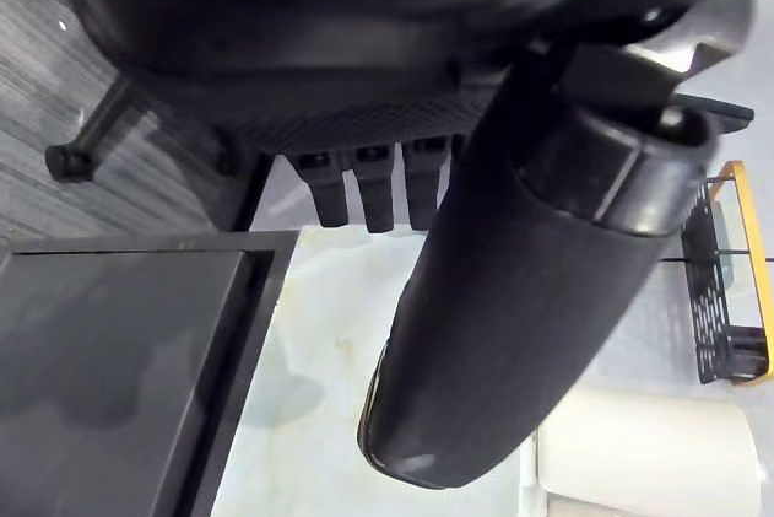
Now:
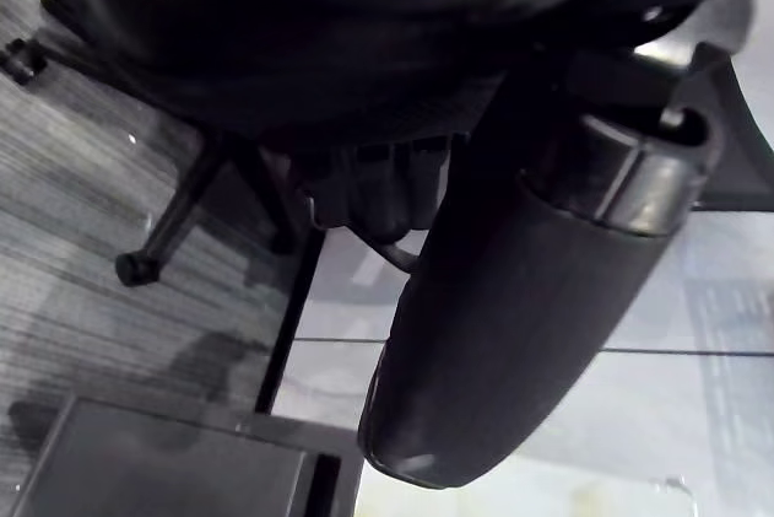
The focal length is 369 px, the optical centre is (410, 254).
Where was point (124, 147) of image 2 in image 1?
[53, 34]
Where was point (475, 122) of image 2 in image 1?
on the gripper
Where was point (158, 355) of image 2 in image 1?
hidden
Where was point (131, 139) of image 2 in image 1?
[61, 25]
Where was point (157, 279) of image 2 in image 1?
[91, 179]
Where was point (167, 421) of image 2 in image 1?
[111, 249]
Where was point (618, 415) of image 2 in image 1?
hidden
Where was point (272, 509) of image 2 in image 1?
[214, 292]
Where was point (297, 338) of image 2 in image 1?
hidden
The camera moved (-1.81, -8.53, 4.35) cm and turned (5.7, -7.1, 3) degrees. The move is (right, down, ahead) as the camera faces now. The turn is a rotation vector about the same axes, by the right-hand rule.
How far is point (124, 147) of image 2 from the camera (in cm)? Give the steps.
Same point in image 1: (53, 34)
Lens distortion: too large to triangulate
Depth ≈ 67.3 cm
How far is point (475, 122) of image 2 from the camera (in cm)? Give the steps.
Same point in image 1: it moves with the camera, so can't triangulate
Depth ≈ 6.5 cm
